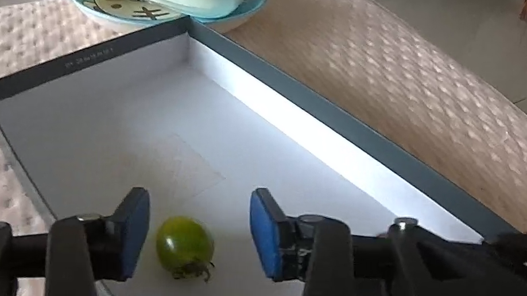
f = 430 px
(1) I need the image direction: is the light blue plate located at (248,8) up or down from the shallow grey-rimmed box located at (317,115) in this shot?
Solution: up
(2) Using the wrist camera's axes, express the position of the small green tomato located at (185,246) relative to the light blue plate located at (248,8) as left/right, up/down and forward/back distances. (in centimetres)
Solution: left 5.2 centimeters; down 15.1 centimeters; back 22.1 centimeters
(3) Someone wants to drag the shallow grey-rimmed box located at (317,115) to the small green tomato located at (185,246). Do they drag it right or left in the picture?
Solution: left
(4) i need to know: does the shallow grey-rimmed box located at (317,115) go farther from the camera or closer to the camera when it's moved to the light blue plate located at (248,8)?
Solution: farther
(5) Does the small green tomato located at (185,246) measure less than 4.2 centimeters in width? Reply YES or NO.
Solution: YES
